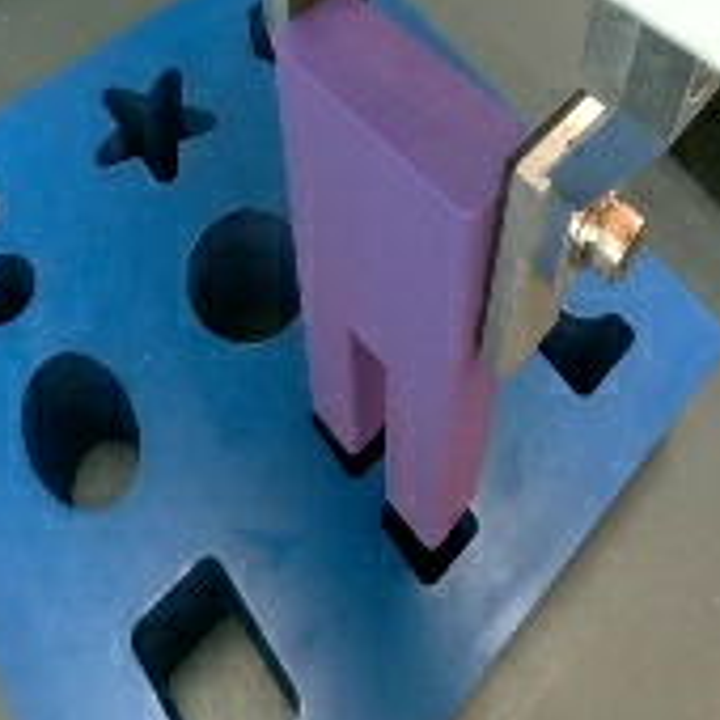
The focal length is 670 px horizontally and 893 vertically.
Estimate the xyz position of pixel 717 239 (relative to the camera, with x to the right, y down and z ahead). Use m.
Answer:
(0.170, -0.043, 0.312)

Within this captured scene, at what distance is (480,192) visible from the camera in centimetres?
11.4

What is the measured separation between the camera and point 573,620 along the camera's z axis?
23.8 centimetres

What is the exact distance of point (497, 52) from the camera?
353 millimetres

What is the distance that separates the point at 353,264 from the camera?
0.15 metres

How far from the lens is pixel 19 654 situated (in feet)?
0.58

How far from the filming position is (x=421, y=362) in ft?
0.48

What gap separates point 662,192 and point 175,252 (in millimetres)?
233

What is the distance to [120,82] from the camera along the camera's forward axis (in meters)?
0.26

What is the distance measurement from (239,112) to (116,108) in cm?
5.1

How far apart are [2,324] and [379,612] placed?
158 millimetres

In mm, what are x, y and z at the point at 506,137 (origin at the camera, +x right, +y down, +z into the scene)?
(26, -30, 119)

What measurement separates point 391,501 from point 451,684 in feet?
0.13

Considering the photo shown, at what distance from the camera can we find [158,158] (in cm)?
28.3

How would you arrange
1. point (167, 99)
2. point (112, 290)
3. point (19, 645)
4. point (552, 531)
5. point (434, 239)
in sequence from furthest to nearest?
1. point (167, 99)
2. point (112, 290)
3. point (552, 531)
4. point (19, 645)
5. point (434, 239)

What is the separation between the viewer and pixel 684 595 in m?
0.24

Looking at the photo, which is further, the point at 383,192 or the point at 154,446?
the point at 154,446

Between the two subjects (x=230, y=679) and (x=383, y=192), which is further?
(x=230, y=679)

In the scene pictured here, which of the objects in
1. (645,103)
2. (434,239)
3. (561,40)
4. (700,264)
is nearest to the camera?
(645,103)

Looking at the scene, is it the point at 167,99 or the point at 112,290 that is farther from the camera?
the point at 167,99

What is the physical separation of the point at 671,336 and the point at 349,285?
0.437 ft

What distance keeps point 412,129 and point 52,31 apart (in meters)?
0.29

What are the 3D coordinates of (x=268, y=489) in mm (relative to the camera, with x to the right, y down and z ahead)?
(-27, 29, 199)
